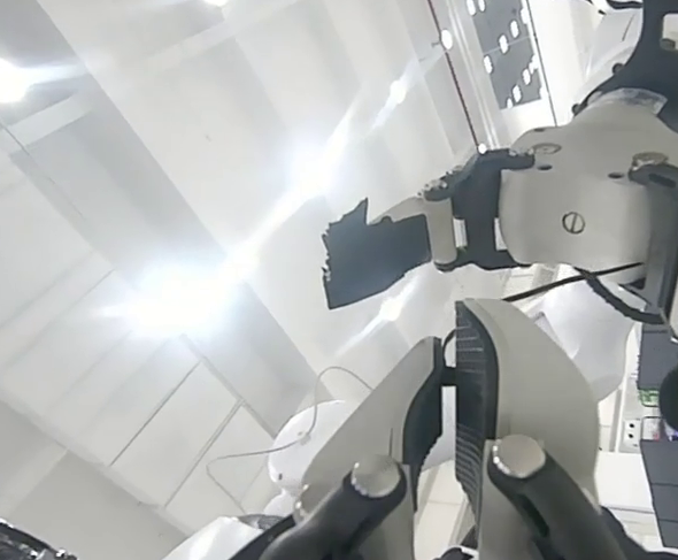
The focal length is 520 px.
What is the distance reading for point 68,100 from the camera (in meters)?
4.156

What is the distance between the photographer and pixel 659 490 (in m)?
3.717

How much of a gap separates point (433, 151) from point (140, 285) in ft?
11.856

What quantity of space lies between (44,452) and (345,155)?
3.588 metres

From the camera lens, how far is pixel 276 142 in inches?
196.62

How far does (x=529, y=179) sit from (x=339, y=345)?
5.207 meters

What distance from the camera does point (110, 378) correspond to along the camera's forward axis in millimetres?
4298

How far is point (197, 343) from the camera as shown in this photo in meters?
4.701

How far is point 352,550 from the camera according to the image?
0.253ft

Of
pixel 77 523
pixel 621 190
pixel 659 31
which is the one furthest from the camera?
pixel 77 523

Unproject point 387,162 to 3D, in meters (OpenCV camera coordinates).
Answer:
(0.609, -1.250, 5.793)

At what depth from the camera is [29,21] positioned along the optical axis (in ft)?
13.156

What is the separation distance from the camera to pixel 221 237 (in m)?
4.663

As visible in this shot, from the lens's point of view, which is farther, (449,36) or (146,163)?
(449,36)

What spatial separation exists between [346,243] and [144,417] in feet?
15.211

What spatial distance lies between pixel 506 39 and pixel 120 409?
562.4 cm

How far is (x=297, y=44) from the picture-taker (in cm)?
511.1

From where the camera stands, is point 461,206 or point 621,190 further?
point 461,206

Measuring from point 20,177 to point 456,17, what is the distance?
4713mm

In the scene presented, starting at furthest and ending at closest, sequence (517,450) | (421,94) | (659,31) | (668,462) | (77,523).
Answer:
(421,94) > (77,523) > (668,462) > (659,31) > (517,450)

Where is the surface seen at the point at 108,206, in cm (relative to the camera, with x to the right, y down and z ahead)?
(-163.3, -50.5, 435.4)

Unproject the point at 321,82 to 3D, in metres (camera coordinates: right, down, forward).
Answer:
(-0.087, -1.852, 5.256)
